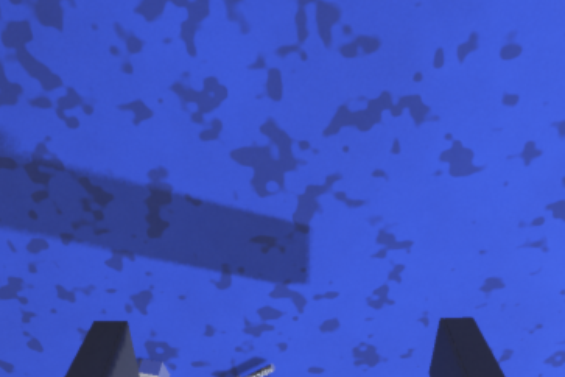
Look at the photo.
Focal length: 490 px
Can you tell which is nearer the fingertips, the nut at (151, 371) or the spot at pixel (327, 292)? The spot at pixel (327, 292)
